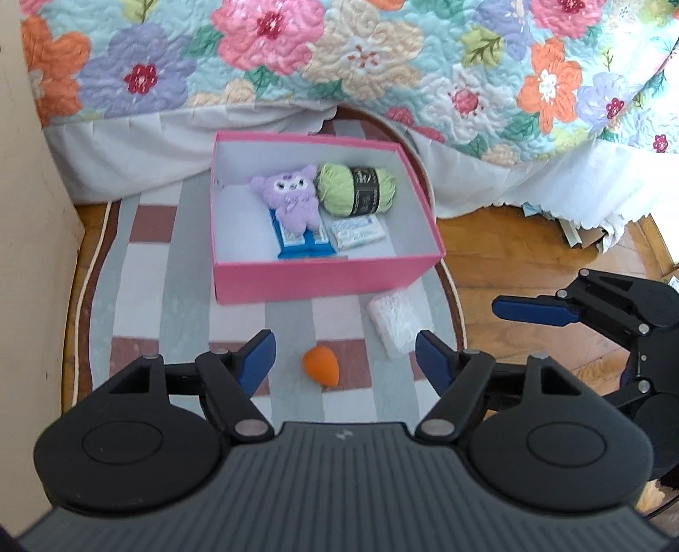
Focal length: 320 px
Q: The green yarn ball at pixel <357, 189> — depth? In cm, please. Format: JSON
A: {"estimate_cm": 46.2}
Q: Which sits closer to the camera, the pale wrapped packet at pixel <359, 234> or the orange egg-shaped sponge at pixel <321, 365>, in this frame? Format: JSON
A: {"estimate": "orange egg-shaped sponge"}
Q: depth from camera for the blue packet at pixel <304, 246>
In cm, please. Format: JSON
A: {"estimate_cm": 43.5}
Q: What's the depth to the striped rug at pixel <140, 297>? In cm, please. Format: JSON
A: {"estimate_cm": 34.6}
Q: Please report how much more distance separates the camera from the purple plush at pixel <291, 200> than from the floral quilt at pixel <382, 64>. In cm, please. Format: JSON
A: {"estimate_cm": 7.4}
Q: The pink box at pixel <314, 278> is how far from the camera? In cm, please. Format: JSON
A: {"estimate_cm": 36.8}
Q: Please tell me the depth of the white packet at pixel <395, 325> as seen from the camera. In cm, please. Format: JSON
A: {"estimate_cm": 41.7}
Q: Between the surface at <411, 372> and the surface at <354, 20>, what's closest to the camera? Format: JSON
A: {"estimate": "surface at <354, 20>"}
